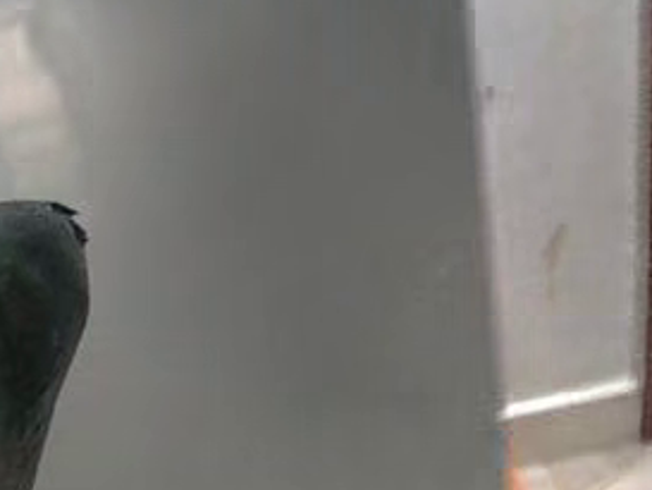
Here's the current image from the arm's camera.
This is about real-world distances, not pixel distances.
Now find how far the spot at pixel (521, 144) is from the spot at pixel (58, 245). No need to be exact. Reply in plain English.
~90 cm
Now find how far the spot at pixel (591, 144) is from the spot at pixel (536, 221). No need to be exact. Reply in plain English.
~10 cm
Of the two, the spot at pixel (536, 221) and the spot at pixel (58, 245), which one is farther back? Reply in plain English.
I'd go with the spot at pixel (536, 221).
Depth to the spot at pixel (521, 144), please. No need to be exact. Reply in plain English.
The spot at pixel (521, 144) sits about 97 cm away.
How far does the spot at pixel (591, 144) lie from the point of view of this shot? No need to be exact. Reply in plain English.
I'd estimate 98 cm.
